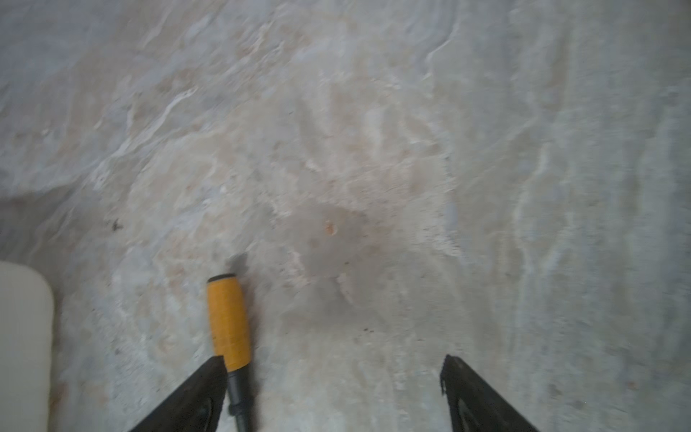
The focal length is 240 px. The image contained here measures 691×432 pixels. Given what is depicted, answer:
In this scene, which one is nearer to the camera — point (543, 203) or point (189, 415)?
point (189, 415)

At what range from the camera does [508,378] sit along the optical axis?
0.15 m

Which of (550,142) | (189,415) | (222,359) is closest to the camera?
(189,415)

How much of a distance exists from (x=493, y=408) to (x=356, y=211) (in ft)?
0.42

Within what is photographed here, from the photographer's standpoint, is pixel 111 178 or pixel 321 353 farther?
pixel 111 178

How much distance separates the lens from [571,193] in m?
0.17

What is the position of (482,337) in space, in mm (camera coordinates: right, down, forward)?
(90, 70, 153)

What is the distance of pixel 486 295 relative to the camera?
0.16 metres

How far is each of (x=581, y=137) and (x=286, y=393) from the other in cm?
26.8

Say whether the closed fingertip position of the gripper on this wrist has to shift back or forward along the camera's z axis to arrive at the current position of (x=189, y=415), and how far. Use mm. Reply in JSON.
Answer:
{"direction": "back", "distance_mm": 26}

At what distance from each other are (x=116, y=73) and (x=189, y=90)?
8.0 centimetres

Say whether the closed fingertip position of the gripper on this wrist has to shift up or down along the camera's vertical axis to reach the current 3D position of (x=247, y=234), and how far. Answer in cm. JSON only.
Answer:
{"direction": "up", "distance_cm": 3.9}

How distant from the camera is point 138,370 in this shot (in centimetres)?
16.4

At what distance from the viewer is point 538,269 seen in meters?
0.16

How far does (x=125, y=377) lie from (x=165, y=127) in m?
0.18

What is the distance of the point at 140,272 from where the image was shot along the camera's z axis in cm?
17.9

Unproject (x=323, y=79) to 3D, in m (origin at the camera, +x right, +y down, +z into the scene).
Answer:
(-0.014, -0.112, 0.210)

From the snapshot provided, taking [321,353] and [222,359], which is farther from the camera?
[321,353]

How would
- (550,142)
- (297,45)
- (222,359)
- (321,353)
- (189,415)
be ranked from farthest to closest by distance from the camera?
(297,45) > (550,142) > (321,353) > (222,359) > (189,415)

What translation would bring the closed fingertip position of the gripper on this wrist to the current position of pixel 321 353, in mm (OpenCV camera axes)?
(-11, 32, 63)

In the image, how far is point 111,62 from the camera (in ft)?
0.76

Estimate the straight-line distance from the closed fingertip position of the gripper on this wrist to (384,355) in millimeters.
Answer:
74

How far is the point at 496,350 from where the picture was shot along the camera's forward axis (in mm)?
150

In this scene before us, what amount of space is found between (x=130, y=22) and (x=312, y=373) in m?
0.35

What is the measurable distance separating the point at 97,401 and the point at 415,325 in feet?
0.71

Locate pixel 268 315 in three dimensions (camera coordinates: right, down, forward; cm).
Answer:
(-4.9, 6.2, 16.6)

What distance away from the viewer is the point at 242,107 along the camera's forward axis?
0.682 ft
